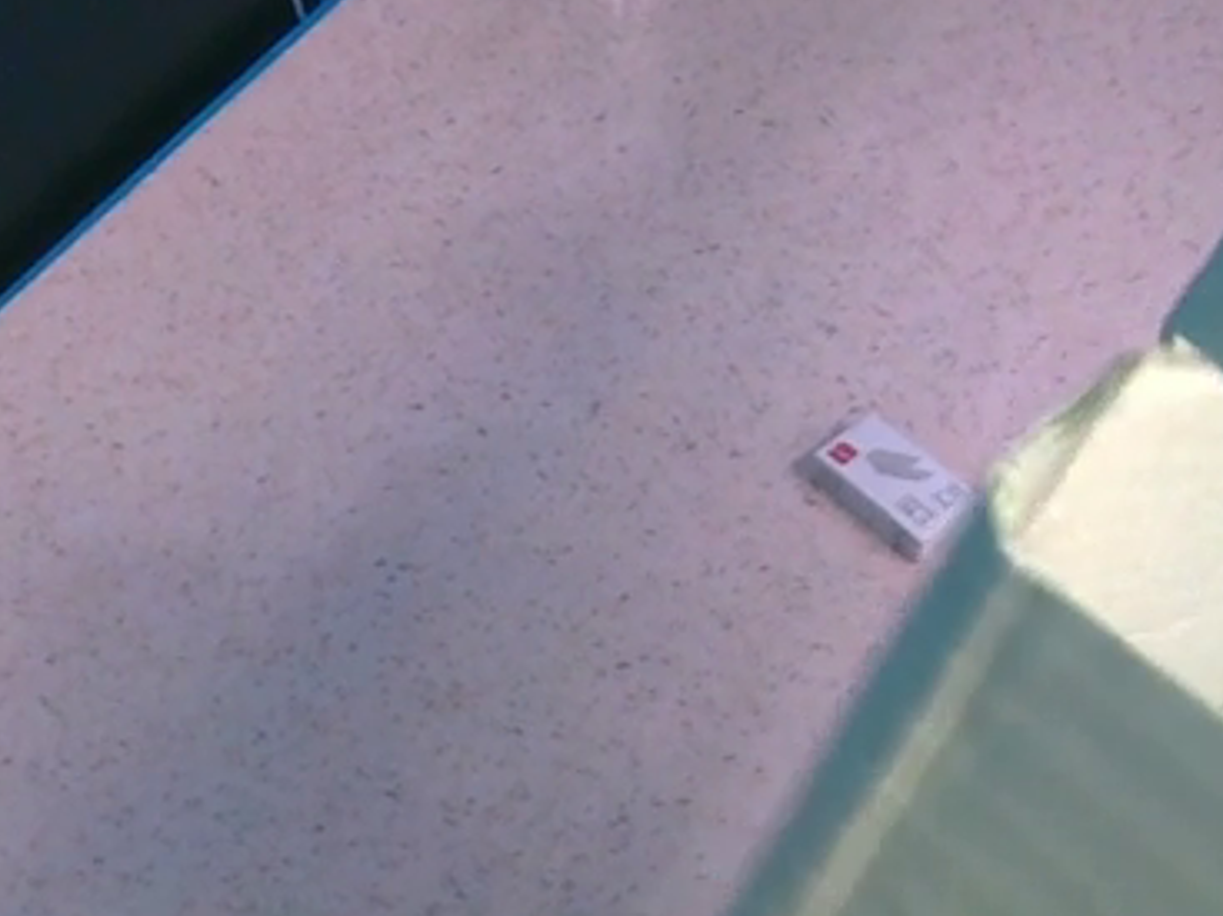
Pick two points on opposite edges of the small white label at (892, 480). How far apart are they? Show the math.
True size ~ 3.4 cm
Endpoints: (861, 516), (920, 448)
Size in the image = sqrt((920 - 861)**2 + (516 - 448)**2) = 90 px
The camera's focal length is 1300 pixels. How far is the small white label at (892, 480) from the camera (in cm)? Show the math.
Distance = focal length * true size / size in the image = 1300 * 3.4 / 90 = 49.1 cm
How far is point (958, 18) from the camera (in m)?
0.627
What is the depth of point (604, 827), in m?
0.437
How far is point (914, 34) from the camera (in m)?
0.625
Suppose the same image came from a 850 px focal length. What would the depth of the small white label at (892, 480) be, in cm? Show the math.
Distance = focal length * true size / size in the image = 850 * 3.4 / 90 = 32.1 cm
